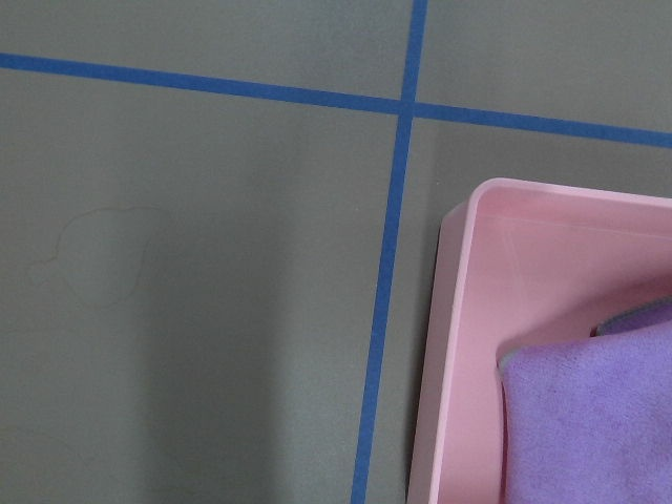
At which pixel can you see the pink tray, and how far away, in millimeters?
(453, 347), 240 millimeters

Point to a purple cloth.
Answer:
[599,420]

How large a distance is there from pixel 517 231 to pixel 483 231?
0.89 inches

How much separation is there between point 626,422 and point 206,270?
0.950 feet

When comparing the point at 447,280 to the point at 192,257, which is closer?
the point at 447,280

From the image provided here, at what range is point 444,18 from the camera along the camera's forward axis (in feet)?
1.084

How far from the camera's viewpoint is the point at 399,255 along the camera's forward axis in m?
0.335

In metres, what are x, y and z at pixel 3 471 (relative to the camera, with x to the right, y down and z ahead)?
(-0.234, 0.156, 0.339)

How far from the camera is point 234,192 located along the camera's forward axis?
0.334 meters

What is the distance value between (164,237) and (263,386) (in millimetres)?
124

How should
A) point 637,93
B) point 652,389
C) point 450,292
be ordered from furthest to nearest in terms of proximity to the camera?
point 637,93
point 652,389
point 450,292

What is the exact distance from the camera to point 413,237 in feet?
1.098

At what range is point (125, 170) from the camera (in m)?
0.333

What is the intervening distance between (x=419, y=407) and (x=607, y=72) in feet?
0.858

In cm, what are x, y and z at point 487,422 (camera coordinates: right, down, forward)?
(10.5, 12.0, 33.8)

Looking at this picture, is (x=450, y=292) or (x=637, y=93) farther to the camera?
(x=637, y=93)

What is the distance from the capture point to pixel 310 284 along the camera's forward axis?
335 millimetres

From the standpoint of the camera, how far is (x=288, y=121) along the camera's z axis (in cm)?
33.2

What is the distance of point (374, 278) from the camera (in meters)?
0.335
